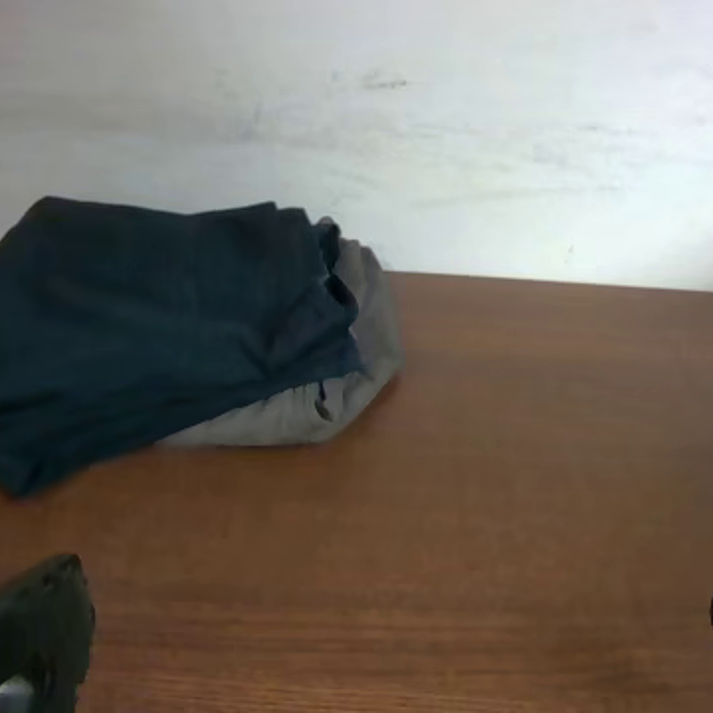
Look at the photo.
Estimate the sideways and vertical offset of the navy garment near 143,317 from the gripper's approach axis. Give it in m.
left 0.165 meters, down 0.081 meters
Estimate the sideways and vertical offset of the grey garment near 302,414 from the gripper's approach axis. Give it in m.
left 0.060 meters, down 0.119 meters
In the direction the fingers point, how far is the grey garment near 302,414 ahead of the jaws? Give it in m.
0.246 meters
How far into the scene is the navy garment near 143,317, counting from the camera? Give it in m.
0.400 meters
